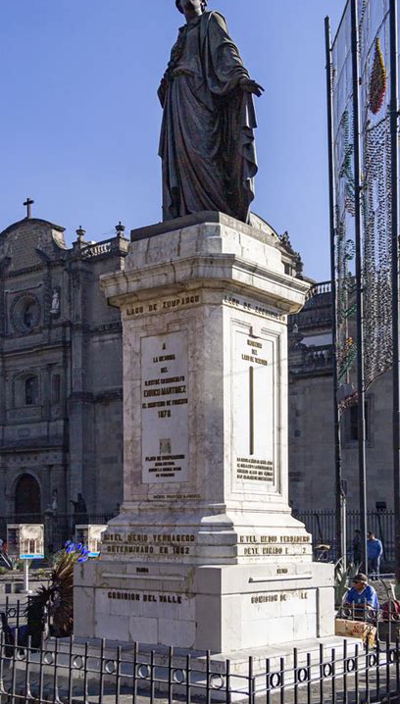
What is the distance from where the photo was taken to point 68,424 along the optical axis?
47412 mm

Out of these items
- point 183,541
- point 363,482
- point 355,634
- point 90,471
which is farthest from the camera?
point 90,471

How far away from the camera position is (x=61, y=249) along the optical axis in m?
49.4

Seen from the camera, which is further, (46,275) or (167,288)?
(46,275)

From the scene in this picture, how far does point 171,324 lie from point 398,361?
6.33 meters

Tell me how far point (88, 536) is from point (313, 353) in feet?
49.2

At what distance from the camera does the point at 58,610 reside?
11.1 meters

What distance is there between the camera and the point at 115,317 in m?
46.9

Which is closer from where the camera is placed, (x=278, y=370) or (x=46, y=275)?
(x=278, y=370)

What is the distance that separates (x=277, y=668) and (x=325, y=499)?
94.0ft

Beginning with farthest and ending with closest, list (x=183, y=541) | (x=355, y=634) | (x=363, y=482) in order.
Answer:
(x=363, y=482) → (x=355, y=634) → (x=183, y=541)

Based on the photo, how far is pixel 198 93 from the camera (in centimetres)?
1078

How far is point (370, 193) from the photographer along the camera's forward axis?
1750 cm

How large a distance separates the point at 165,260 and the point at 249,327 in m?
1.14

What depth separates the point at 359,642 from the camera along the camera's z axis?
9928mm

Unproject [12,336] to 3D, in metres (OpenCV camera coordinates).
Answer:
(-10.23, -0.83, 51.44)

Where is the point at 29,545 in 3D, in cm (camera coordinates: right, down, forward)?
(-454, 517, 2529)

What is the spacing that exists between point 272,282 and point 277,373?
1012 mm

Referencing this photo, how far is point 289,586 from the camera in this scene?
9.60 metres

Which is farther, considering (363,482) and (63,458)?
(63,458)

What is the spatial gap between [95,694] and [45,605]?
9.90 ft

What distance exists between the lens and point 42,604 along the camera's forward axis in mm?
11383

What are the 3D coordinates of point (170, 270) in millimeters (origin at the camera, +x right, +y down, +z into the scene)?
(-309, -847, 9741)
